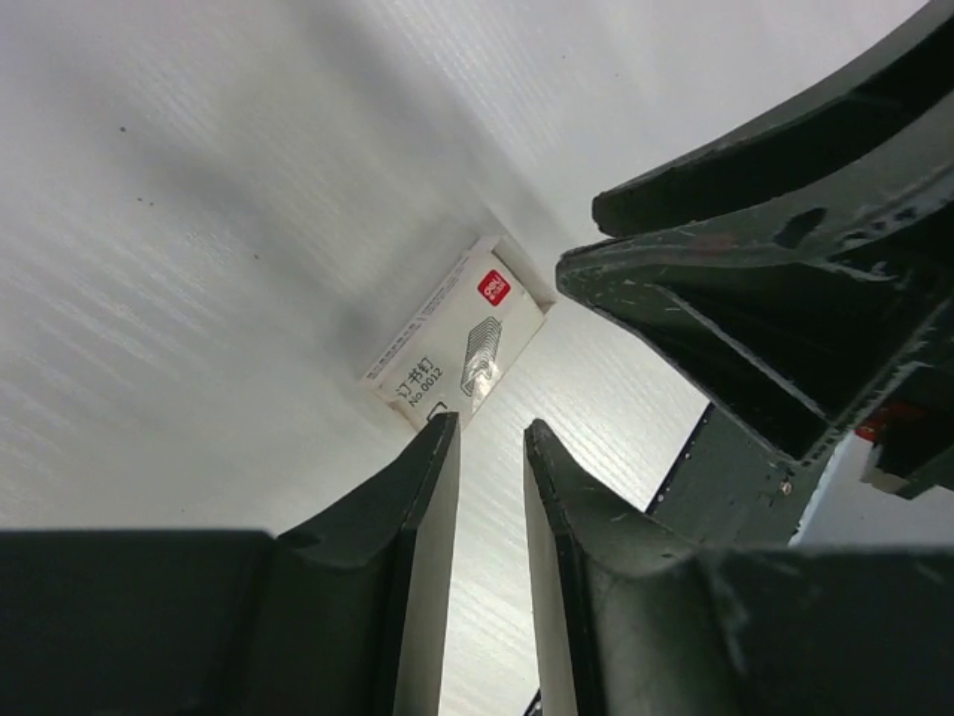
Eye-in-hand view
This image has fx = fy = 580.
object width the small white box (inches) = 1.3
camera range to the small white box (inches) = 6.8
